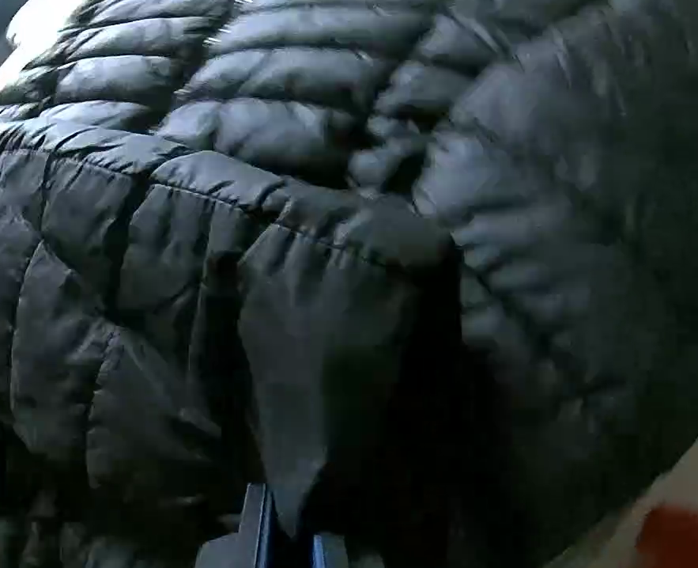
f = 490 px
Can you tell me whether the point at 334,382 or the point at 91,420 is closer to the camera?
the point at 334,382
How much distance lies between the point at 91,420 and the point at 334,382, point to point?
91 mm
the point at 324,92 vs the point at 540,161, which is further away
the point at 324,92
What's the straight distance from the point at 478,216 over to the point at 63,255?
142 mm
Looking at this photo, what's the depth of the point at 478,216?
160 mm
